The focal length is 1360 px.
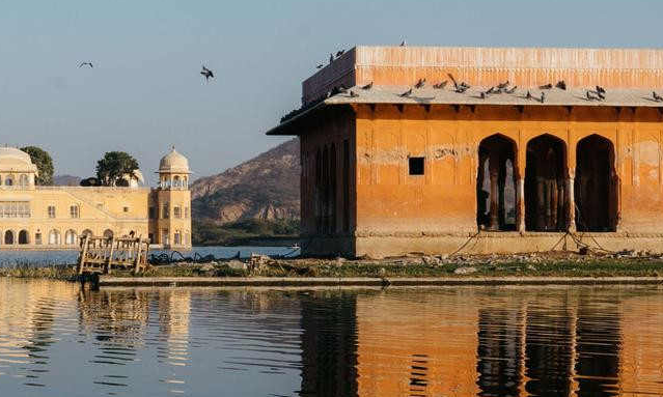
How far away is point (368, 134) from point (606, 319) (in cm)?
2087

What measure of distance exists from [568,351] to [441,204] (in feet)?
85.8

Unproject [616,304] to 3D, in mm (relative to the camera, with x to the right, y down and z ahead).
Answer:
(5852, 2169, 28276)

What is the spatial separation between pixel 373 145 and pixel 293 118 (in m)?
7.87

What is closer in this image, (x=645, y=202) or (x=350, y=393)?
(x=350, y=393)

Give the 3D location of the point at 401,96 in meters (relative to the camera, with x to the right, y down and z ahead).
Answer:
(2.23, -3.27, 43.71)

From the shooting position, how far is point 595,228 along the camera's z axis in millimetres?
47981

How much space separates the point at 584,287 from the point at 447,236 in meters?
9.18

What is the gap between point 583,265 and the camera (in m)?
39.2

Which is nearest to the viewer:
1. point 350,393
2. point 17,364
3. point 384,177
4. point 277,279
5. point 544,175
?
point 350,393

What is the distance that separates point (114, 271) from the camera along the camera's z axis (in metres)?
38.3

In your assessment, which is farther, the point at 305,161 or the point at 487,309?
the point at 305,161

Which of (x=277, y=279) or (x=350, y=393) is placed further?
(x=277, y=279)

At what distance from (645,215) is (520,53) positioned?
22.3 feet

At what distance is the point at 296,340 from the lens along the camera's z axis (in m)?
19.7

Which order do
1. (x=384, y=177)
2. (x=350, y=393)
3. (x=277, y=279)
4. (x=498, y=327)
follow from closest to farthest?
1. (x=350, y=393)
2. (x=498, y=327)
3. (x=277, y=279)
4. (x=384, y=177)

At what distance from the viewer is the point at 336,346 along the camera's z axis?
61.0 feet

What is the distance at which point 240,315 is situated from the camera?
2493cm

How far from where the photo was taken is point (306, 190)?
179ft

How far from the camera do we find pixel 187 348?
1857 centimetres

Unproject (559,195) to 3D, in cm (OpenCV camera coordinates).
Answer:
(850, -12, 5111)

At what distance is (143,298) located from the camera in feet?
101

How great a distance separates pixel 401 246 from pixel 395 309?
57.8 feet
